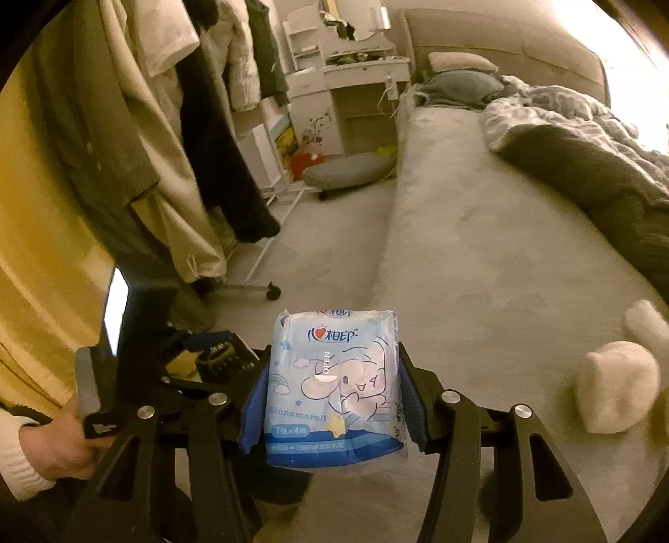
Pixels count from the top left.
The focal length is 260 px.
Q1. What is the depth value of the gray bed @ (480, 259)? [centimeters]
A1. 21.6 centimeters.

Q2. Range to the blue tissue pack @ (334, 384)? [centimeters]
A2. 8.8 centimeters.

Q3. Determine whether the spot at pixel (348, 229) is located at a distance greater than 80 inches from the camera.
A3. No.

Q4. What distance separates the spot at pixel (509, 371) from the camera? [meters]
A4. 0.139 meters.

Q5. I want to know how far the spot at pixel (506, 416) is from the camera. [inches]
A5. 2.4 inches.

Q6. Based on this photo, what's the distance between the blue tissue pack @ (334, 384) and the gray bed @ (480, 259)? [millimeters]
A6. 198 millimeters.

